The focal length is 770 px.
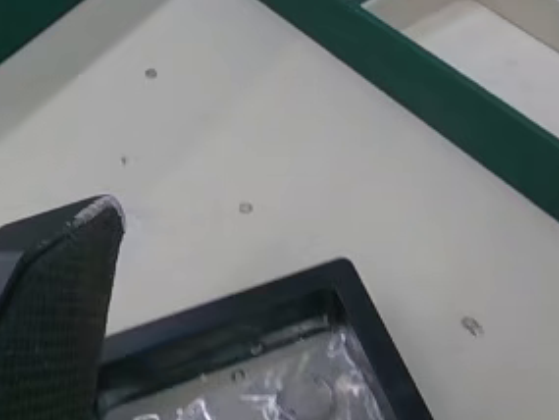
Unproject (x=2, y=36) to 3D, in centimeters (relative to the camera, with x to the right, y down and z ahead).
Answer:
(-8.7, -5.4, 24.3)

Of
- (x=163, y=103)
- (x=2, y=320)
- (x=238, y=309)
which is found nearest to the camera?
(x=2, y=320)

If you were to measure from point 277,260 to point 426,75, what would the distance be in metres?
0.067

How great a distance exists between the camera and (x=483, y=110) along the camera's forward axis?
0.200m

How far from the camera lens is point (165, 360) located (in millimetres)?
163

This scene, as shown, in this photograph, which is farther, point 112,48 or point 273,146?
point 112,48

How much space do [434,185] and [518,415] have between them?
0.219 ft

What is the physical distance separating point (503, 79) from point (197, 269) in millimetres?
109

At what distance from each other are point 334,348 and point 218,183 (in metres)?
0.064

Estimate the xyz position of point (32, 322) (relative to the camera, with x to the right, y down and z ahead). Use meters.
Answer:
(-0.024, 0.011, 0.076)

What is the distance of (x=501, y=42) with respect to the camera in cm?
23.9

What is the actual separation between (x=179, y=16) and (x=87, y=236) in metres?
0.180

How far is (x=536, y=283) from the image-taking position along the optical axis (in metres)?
0.186

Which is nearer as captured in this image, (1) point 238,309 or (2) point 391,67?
(1) point 238,309

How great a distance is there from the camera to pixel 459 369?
17.4cm

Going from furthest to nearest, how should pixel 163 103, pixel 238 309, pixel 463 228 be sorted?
1. pixel 163 103
2. pixel 463 228
3. pixel 238 309

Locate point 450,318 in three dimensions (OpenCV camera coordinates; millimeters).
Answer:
(40, 26, 182)

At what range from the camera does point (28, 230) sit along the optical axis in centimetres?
8.6

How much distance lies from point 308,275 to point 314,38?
10.5 centimetres

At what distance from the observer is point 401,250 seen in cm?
19.5

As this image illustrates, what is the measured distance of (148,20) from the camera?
0.848ft

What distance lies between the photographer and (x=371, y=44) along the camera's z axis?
0.224 metres
